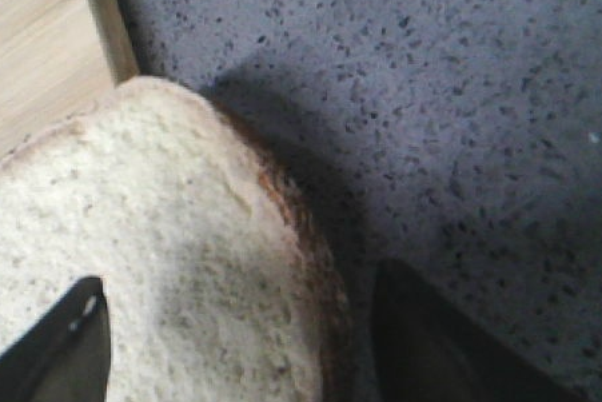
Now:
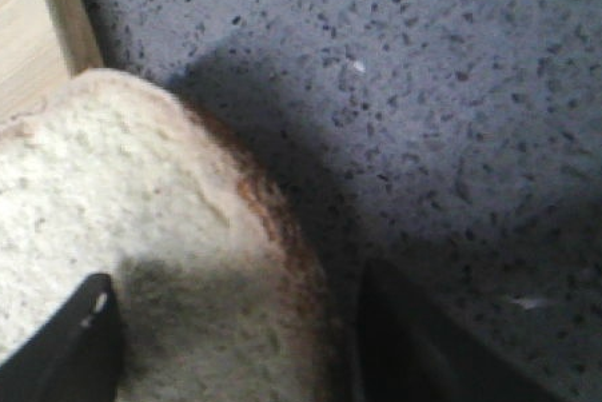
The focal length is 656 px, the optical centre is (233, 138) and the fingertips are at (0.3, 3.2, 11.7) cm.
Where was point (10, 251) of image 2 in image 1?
[60, 233]
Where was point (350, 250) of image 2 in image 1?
[358, 240]
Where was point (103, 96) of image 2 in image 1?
[146, 100]
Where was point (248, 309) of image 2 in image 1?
[265, 284]
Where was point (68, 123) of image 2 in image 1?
[115, 123]
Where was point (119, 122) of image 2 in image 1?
[159, 122]
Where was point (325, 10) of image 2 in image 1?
[340, 32]
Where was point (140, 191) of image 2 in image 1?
[175, 182]
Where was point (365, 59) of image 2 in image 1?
[374, 75]
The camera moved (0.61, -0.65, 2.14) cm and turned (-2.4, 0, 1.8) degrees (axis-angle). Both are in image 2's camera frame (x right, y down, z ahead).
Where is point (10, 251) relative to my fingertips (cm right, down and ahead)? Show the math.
Match in image 1: (60, 233)
Lens distortion: small
With the camera's turn undone = (60, 233) rotated by (2.4, 0, -1.8) degrees = (64, 210)
Shift in x = 64 − 10 = 54 px
Pixels from centre = 64 − 233 = -169 px
Depth = (focal length × move right − pixels from centre × move ahead) / shift = (656 × 0.61 − (-169) × 2.14) / 54 = (400.16 − (-361.66)) / 54 = 761.82 / 54 = 14.1 cm
Right of the camera = (x − centre x) × depth / focal length = (10 − 233) × 14.1 / 656 = -4.8 cm
Down from the camera = (y − centre y) × depth / focal length = (251 − 138) × 14.1 / 656 = 2.4 cm
Offset = (right, down, depth) − fingertips = (-4.8, 2.4, 14.1) − (0.3, 3.2, 11.7) = (-5.1, -0.8, 2.4) cm
Between the fingers? no
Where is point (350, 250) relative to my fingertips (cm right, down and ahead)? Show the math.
Match in image 1: (358, 240)
Lens distortion: small
With the camera's turn undone = (358, 240) rotated by (2.4, 0, -1.8) degrees = (360, 208)
Shift in y = 208 − 250 = -42 px
Pixels from centre = 208 − 138 = 70 px
Depth = (focal length × move down − pixels from centre × move ahead) / shift = (656 × (-0.65) − 70 × 2.14) / (-42) = (-426.4 − 149.8) / (-42) = -576.2 / (-42) = 13.7 cm
Right of the camera = (x − centre x) × depth / focal length = (350 − 233) × 13.7 / 656 = 2.4 cm
Down from the camera = (y − centre y) × depth / focal length = (250 − 138) × 13.7 / 656 = 2.3 cm
Offset = (right, down, depth) − fingertips = (2.4, 2.3, 13.7) − (0.3, 3.2, 11.7) = (2.1, -0.9, 2.0) cm
Between the fingers? no
